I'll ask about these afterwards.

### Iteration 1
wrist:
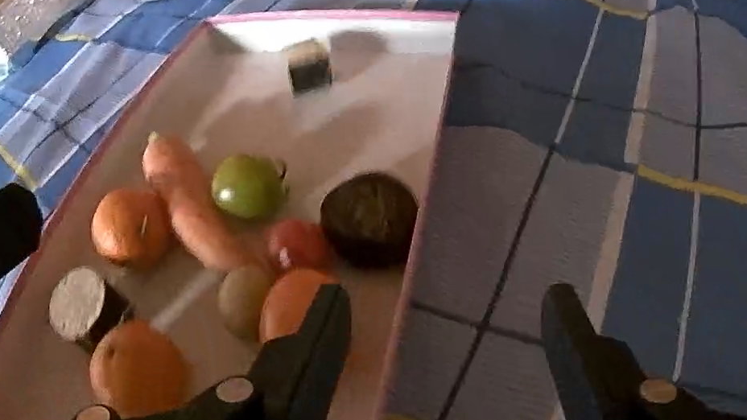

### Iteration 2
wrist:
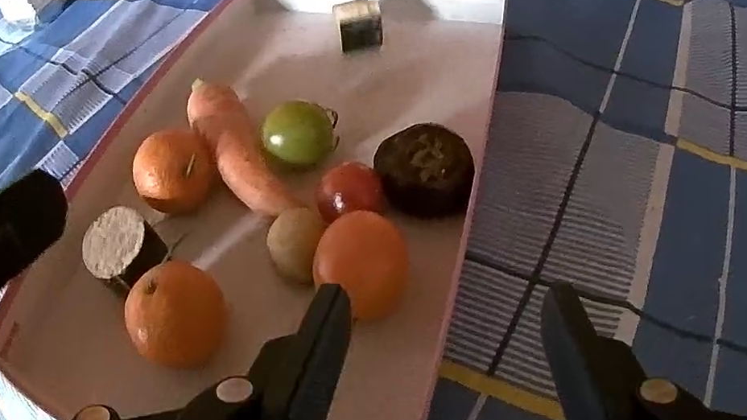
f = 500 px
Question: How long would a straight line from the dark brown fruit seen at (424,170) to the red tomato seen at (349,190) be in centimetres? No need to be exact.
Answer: 3 centimeters.

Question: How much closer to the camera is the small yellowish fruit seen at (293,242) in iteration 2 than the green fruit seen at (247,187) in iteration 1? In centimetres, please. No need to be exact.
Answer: 3 centimeters.

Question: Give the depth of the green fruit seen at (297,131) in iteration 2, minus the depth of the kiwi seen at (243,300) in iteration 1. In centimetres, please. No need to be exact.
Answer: 4 centimeters.

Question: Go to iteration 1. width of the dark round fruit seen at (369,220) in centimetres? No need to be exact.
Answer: 4 centimeters.

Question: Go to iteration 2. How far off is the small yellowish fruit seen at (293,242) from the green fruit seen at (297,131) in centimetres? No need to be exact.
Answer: 6 centimeters.

